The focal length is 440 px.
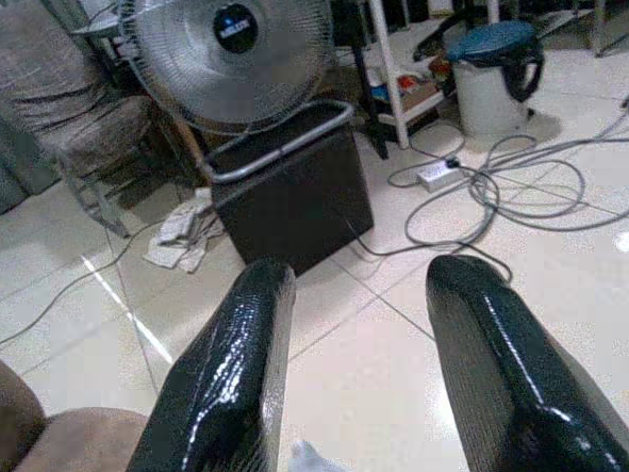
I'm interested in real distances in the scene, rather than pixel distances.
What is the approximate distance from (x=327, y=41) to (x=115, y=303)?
37.82 inches

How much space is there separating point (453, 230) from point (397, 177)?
338 mm

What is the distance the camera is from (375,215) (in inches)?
49.38

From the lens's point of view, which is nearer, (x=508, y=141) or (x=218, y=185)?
(x=218, y=185)

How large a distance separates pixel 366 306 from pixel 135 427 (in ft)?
1.915

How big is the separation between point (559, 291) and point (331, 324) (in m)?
0.483

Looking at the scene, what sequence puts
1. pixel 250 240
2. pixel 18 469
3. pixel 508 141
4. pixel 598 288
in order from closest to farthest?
pixel 18 469 → pixel 598 288 → pixel 250 240 → pixel 508 141

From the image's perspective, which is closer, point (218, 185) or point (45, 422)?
point (45, 422)

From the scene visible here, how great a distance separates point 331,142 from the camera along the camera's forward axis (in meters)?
1.028

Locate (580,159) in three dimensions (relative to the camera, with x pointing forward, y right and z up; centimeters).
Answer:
(115.6, 72.3, 20.8)

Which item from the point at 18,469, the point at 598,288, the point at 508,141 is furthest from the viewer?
the point at 508,141

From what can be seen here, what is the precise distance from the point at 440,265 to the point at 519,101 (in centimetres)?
138.7

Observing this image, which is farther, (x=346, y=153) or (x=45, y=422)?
(x=346, y=153)

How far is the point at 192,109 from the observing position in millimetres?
967

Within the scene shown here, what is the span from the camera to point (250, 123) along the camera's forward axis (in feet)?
3.415

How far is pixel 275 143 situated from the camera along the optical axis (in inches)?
41.23

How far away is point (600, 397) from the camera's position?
60 mm

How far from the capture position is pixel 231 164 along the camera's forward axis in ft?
3.398

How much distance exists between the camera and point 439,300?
0.092 meters

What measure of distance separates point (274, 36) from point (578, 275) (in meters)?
0.822

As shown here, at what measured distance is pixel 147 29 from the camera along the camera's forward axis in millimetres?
903

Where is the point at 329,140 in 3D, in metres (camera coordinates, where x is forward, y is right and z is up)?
(1.028, 0.036, 0.226)

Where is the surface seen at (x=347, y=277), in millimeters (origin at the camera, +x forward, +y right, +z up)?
(1088, 83, -104)
